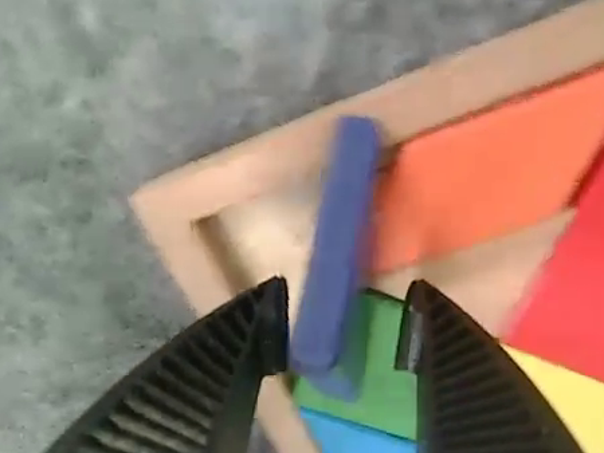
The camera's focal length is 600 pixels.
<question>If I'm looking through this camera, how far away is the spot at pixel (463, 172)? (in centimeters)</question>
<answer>12.3 cm.</answer>
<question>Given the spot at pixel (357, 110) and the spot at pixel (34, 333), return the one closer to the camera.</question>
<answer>The spot at pixel (357, 110).</answer>
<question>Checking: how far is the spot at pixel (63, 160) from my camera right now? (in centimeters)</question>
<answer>14.1 cm.</answer>
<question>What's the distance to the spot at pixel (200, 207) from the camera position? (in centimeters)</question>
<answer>13.3 cm.</answer>
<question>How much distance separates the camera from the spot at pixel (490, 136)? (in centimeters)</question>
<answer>11.9 cm.</answer>
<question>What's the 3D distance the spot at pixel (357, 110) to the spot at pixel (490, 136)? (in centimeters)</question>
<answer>2.8 cm.</answer>
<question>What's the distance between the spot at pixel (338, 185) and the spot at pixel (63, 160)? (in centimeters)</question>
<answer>6.6 cm.</answer>
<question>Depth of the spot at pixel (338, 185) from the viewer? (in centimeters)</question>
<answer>11.9 cm.</answer>
